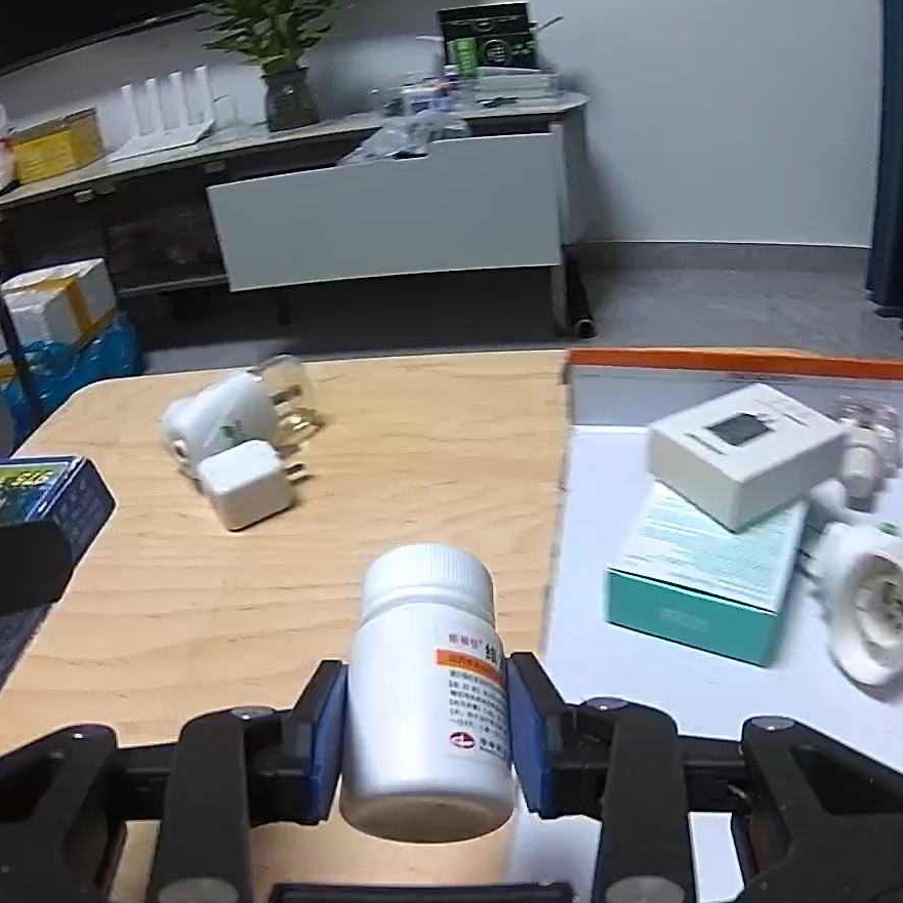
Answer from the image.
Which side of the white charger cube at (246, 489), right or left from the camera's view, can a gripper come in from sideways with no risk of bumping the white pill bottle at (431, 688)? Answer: left
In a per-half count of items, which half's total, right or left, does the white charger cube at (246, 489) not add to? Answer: right
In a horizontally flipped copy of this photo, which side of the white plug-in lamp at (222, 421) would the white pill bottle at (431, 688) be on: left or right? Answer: left
